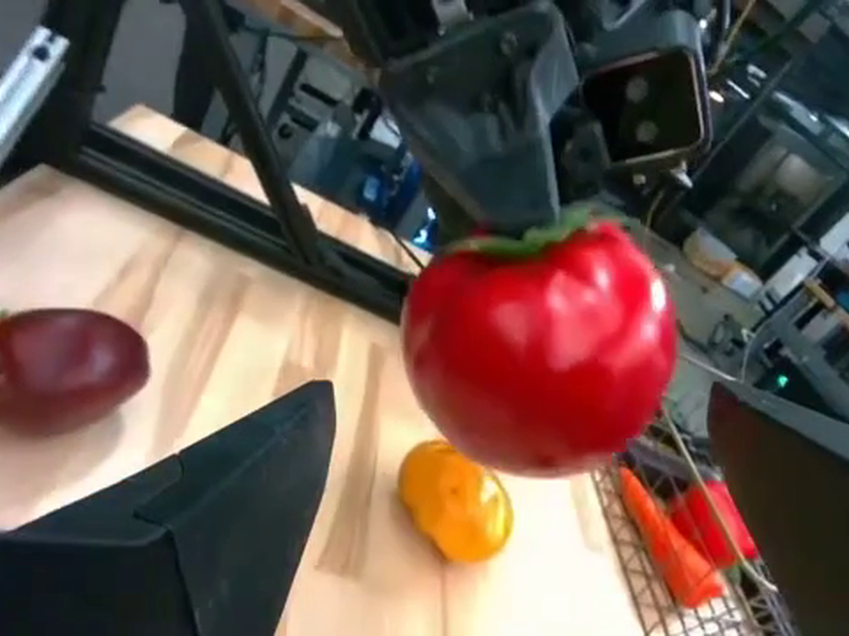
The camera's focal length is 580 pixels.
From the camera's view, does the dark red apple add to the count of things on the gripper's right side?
no
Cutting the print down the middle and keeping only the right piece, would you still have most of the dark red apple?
no
